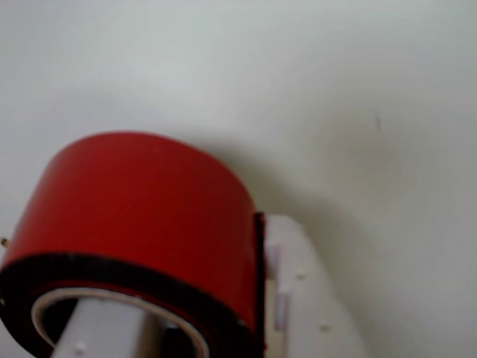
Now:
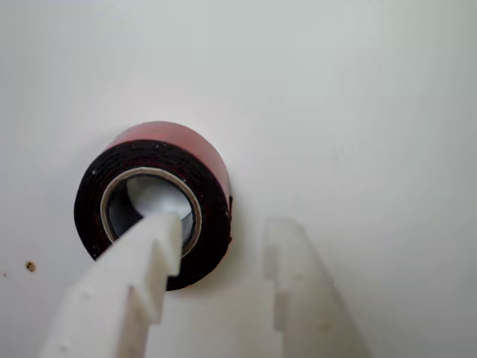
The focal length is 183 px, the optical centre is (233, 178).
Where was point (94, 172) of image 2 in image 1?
moved
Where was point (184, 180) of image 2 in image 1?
moved
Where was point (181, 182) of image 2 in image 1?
moved
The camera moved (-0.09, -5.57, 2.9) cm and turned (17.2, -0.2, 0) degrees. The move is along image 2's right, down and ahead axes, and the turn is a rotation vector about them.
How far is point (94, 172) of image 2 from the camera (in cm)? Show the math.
Match in image 1: it moved, so can't triangulate
Depth ~ 9.6 cm
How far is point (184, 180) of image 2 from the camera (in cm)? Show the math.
Match in image 1: it moved, so can't triangulate
Depth ~ 9.6 cm
